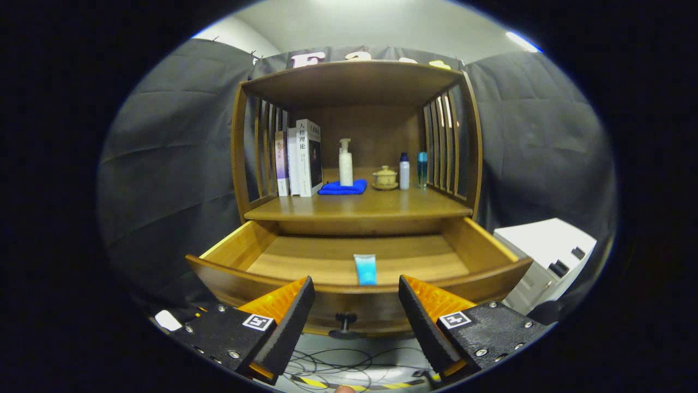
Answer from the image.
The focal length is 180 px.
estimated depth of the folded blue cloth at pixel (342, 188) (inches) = 21.2
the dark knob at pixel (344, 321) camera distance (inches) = 6.1
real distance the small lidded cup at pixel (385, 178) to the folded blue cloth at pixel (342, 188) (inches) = 5.4
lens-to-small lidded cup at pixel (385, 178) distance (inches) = 21.6
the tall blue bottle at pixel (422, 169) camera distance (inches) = 21.9
